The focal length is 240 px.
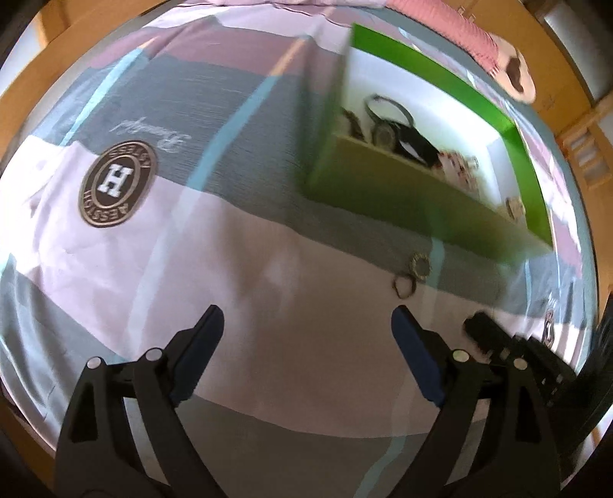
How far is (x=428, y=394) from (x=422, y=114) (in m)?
0.30

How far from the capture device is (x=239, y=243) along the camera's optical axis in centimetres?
14.8

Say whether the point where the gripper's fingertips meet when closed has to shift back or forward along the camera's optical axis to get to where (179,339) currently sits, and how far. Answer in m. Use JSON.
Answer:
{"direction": "back", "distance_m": 0.054}

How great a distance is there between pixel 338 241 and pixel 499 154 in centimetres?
30.5

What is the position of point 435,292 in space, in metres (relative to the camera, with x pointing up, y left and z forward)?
(-0.041, -0.109, 0.174)

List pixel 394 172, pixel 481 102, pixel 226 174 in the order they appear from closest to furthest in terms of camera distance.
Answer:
pixel 394 172 < pixel 226 174 < pixel 481 102

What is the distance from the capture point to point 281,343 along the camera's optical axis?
13.7cm

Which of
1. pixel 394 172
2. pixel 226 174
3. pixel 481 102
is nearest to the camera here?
pixel 394 172

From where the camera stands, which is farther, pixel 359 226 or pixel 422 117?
pixel 422 117

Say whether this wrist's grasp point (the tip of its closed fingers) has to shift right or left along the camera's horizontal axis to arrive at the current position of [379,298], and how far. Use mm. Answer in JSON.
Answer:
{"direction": "right", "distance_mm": 53}

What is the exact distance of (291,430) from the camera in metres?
0.12

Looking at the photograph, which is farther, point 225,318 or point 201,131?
point 201,131

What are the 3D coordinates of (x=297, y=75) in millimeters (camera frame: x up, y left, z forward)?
(181, 10, 207)

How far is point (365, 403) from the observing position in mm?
136

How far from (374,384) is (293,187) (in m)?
0.15

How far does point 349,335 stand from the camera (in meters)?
0.15

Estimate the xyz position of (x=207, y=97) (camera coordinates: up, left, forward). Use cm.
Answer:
(13.7, 9.2, 17.6)

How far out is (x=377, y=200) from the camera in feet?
0.49

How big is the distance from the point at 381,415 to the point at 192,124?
278mm

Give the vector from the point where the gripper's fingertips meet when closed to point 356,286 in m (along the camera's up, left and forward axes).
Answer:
(0.005, -0.035, 0.029)

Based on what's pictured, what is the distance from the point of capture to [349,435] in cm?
12.5

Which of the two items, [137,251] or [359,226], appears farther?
[359,226]

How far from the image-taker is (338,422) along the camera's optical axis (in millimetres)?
128

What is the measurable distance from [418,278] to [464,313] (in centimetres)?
6.7

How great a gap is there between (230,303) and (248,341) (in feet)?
0.09

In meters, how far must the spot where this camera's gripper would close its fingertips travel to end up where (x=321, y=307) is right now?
0.02

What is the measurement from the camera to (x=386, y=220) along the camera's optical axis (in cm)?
17.5
